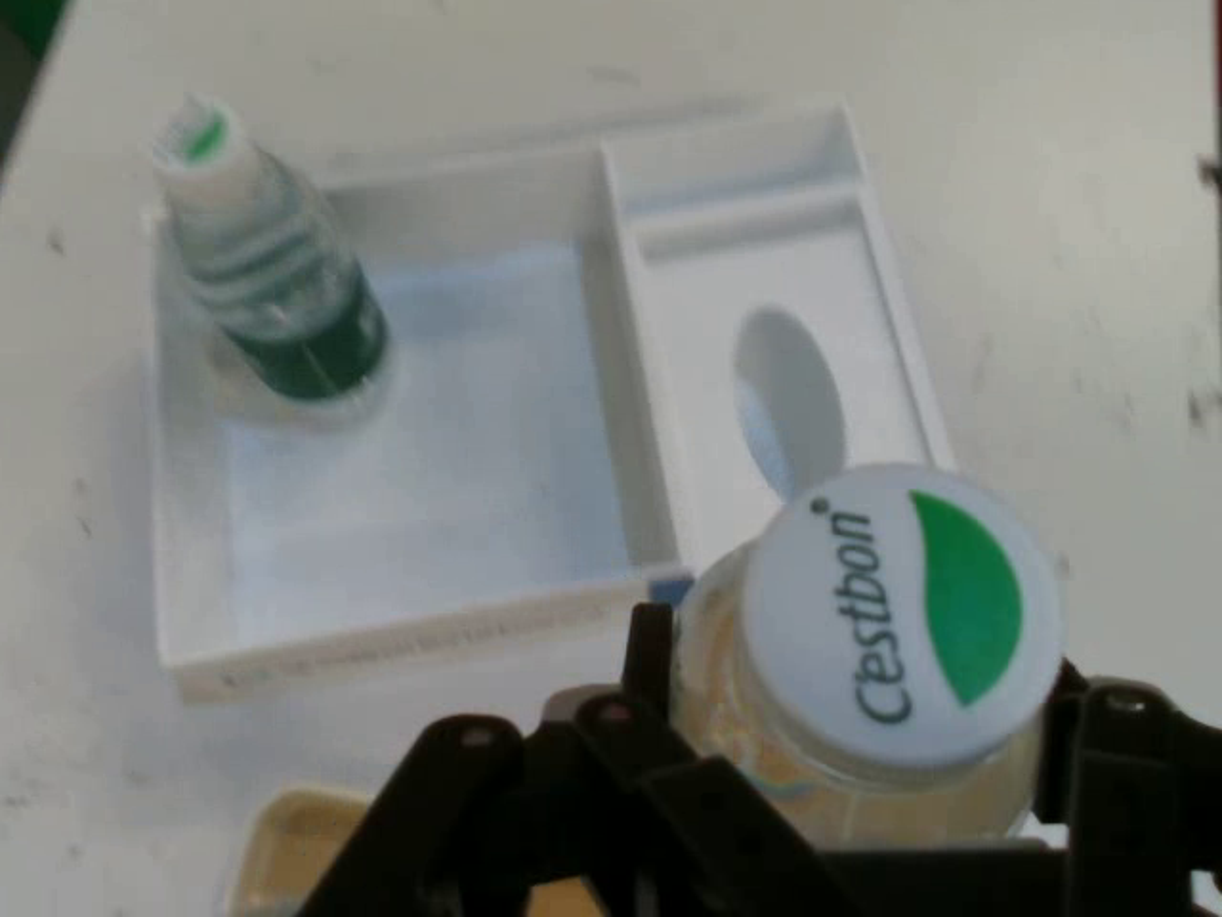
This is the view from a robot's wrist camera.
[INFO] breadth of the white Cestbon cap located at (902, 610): 3.7 cm
